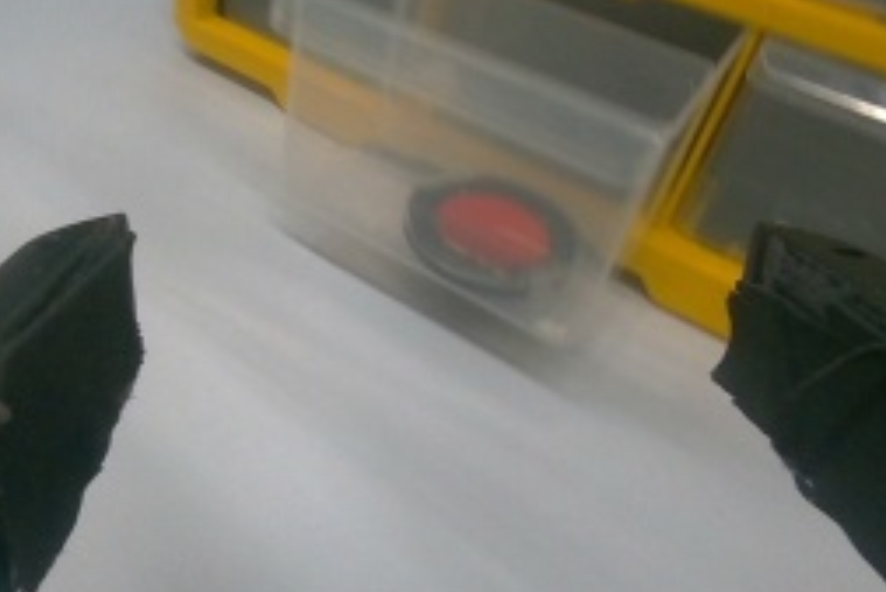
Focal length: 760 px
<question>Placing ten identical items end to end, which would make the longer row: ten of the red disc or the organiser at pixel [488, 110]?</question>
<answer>the organiser</answer>
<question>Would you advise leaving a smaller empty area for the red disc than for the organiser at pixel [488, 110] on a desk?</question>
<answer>yes</answer>
